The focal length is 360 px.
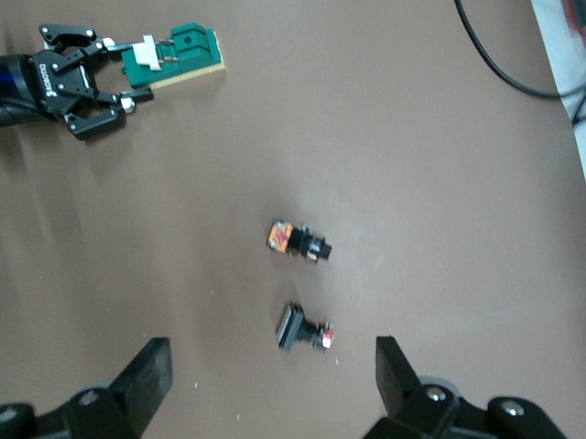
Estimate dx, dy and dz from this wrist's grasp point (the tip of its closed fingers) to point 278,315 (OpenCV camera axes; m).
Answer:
(-0.010, 0.062, 0.288)

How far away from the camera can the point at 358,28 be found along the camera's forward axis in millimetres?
455

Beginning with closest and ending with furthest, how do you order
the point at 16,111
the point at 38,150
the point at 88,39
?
the point at 16,111, the point at 88,39, the point at 38,150

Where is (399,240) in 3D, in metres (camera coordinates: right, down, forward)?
(0.132, 0.024, 0.447)

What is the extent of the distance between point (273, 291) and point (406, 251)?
177mm

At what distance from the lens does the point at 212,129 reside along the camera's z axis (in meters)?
0.460

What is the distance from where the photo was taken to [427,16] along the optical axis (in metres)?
0.451

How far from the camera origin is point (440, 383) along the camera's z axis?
442 millimetres

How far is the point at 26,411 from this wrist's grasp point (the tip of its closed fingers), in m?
0.091

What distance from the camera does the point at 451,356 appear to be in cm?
44.2

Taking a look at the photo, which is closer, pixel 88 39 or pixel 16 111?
pixel 16 111

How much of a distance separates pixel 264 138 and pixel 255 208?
9.0 centimetres

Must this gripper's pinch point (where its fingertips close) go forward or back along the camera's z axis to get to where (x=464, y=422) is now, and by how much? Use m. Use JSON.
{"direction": "back", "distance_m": 0.066}

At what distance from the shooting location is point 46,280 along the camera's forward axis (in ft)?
1.525

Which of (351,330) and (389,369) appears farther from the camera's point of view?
(351,330)

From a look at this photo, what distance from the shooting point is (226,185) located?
0.458 meters

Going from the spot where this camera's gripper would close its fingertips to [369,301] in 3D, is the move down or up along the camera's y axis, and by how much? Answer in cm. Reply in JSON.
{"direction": "down", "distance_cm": 4.2}

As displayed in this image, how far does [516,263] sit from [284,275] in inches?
11.52

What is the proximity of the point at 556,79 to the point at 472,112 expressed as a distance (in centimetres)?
11.2

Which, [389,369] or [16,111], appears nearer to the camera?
[389,369]

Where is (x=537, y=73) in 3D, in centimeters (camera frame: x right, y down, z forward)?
(30.6, -18.6, 44.2)

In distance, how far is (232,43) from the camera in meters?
0.461

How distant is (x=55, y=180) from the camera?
46.8 cm

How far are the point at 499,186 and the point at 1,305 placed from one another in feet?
2.188

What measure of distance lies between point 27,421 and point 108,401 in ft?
0.068

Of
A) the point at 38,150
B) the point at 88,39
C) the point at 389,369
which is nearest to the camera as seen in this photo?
the point at 389,369

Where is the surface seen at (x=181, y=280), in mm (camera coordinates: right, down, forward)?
(-147, 77, 458)
